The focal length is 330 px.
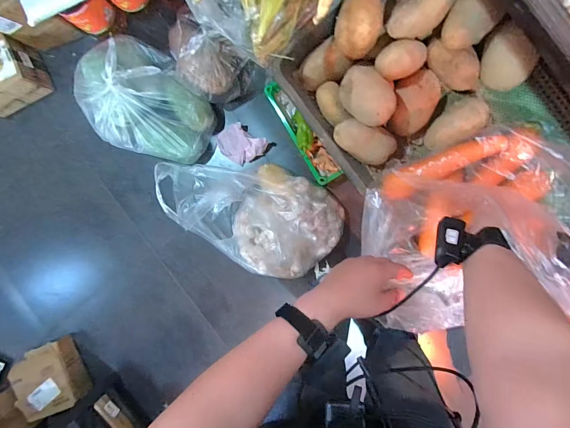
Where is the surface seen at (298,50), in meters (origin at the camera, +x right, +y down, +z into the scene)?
(0.024, -0.290, 0.588)

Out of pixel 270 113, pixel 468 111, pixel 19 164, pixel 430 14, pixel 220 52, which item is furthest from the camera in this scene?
pixel 19 164

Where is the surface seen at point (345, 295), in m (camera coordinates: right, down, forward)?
(0.080, 0.105, 0.427)

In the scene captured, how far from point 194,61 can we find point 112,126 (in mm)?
353

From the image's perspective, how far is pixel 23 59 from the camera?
1267mm

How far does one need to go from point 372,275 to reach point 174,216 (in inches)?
34.61

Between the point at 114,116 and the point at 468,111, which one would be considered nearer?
the point at 468,111

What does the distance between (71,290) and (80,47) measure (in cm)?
103.8

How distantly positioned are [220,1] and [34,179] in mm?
1359

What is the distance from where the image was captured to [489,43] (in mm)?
512

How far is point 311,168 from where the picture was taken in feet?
3.989

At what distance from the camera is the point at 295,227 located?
1.136 metres

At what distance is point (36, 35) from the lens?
4.198 ft

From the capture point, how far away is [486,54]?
0.526m

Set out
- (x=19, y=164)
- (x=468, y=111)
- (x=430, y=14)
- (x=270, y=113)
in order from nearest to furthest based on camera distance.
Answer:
(x=430, y=14) < (x=468, y=111) < (x=270, y=113) < (x=19, y=164)

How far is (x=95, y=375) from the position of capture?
4.701ft

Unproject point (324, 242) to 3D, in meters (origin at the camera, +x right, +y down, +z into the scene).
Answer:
(0.146, 0.104, 1.203)

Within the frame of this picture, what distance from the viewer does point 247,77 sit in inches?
47.61

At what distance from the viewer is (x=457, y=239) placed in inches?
17.14

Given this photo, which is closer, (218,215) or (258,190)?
(258,190)

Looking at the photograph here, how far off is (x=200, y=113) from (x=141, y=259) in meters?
0.708

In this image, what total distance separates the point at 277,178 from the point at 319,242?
280 millimetres

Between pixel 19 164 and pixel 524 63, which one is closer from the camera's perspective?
pixel 524 63
